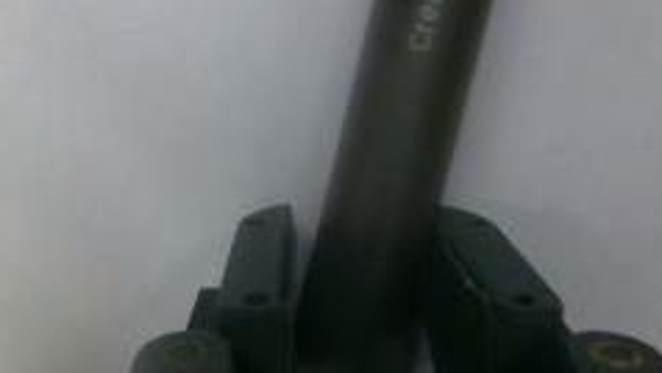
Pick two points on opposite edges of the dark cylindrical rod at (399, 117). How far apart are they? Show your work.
Real span ≈ 1.5 cm
Edges: (350, 105), (455, 131)
Apparent span = √((455 - 350)² + (131 - 105)²) = 108 px
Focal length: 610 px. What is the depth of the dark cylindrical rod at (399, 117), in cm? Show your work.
Depth = focal length · real span / apparent span = 610 · 1.5 / 108 = 8.5 cm
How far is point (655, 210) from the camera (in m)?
0.10
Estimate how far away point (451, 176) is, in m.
0.11
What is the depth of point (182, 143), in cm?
11.5
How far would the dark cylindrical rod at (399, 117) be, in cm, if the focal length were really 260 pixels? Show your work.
Depth = focal length · real span / apparent span = 260 · 1.5 / 108 = 3.6 cm
